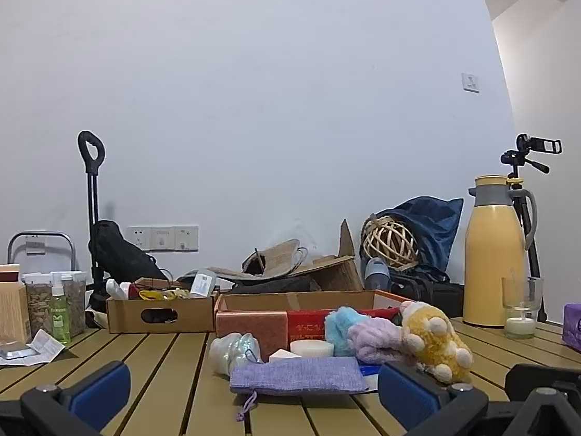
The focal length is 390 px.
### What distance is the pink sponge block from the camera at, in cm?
52.3 centimetres

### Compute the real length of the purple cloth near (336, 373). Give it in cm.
13.5 centimetres

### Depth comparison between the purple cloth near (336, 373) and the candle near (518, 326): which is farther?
The candle

